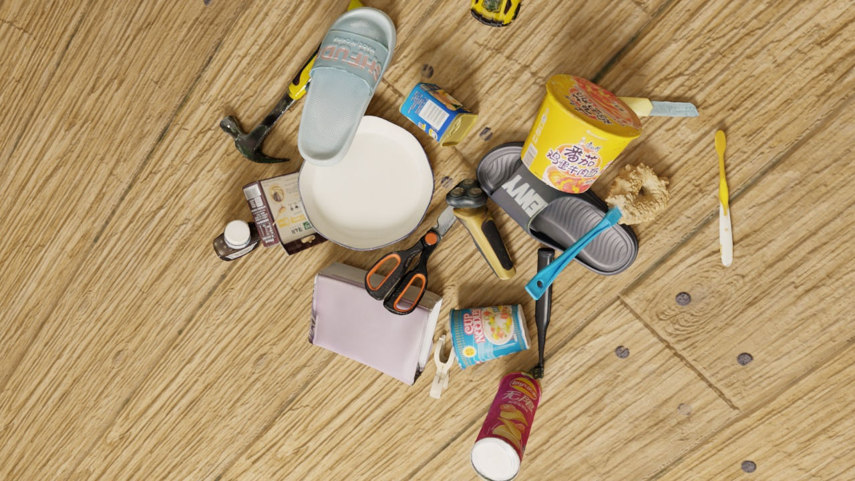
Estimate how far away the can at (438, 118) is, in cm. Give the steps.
Edges: (409, 93), (466, 135)
Physical size parallel to the image plane ≈ 10.3 cm
Size in pixels = sqrt((466 - 409)^2 + (135 - 93)^2) = 71 px
Focal length ≈ 610 px
Distance = focal length * physical size / size in pixels = 610 * 10.3 / 71 = 88.5 cm
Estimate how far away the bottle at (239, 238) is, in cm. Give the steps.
Edges: (214, 250), (257, 230)
Physical size parallel to the image plane ≈ 7.7 cm
Size in pixels = sqrt((257 - 214)^2 + (250 - 230)^2) = 47 px
Distance = focal length * physical size / size in pixels = 610 * 7.7 / 47 = 99.9 cm
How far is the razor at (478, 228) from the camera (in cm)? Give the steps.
Edges: (455, 185), (515, 272)
Physical size parallel to the image plane ≈ 16.0 cm
Size in pixels = sqrt((515 - 455)^2 + (272 - 185)^2) = 106 px
Distance = focal length * physical size / size in pixels = 610 * 16.0 / 106 = 92.1 cm
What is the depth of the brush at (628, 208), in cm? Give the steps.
Edges: (647, 166), (537, 299)
Physical size parallel to the image plane ≈ 23.7 cm
Size in pixels = sqrt((647 - 537)^2 + (299 - 166)^2) = 173 px
Distance = focal length * physical size / size in pixels = 610 * 23.7 / 173 = 83.6 cm
